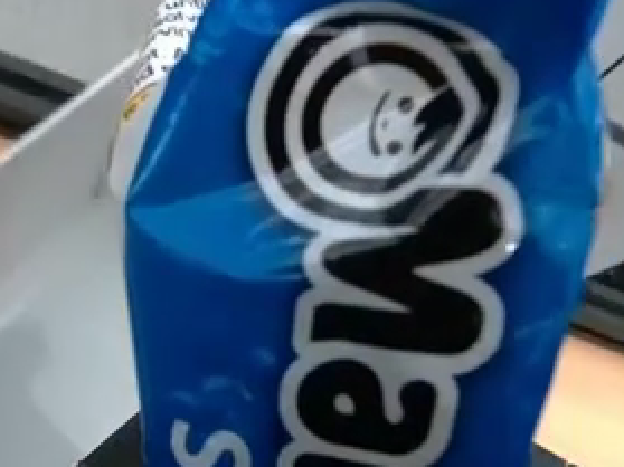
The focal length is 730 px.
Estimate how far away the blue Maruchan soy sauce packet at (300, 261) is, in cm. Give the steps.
True size ~ 3.4 cm
Edge pixels: (126, 229), (570, 311)
Size in pixels = sqrt((570 - 126)**2 + (311 - 229)**2) = 452 px
Distance from the camera = focal length * true size / size in pixels = 730 * 3.4 / 452 = 5.5 cm
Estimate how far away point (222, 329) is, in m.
0.06
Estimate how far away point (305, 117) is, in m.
0.05
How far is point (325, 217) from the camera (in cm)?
5.4
